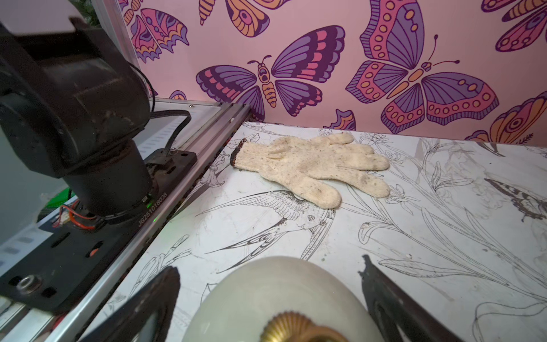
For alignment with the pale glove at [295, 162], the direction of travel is right.
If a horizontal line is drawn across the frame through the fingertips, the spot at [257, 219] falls above it.
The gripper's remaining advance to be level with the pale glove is 0.18 m.
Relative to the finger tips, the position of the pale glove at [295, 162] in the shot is higher.
